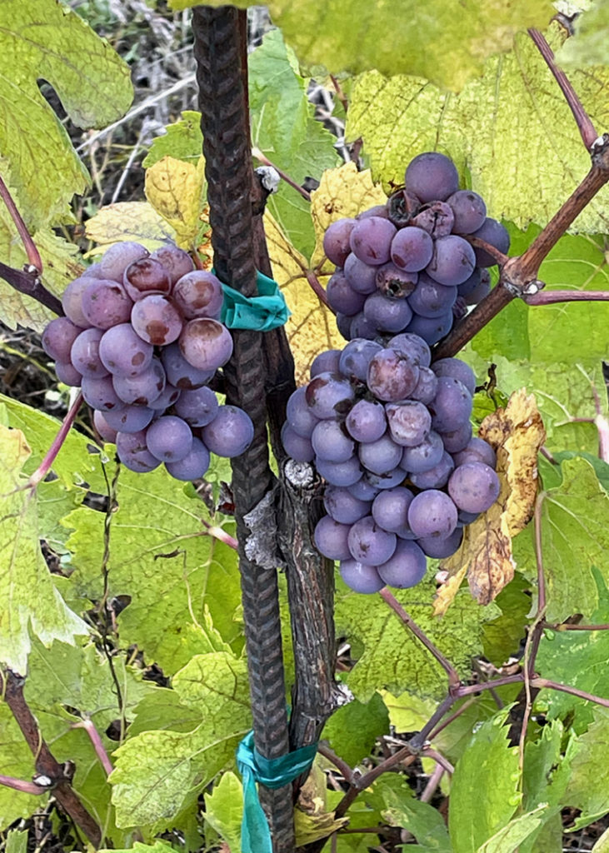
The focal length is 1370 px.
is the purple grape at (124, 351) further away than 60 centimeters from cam No.
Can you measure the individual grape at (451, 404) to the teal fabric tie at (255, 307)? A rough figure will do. 7 centimeters.
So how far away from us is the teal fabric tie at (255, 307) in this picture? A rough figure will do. 43 centimeters.
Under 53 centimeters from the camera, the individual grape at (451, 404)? Yes.
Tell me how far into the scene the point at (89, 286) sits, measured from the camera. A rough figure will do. 40 centimeters.
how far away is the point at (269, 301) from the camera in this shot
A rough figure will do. 43 centimeters.
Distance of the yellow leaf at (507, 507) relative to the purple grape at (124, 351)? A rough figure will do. 13 centimeters.
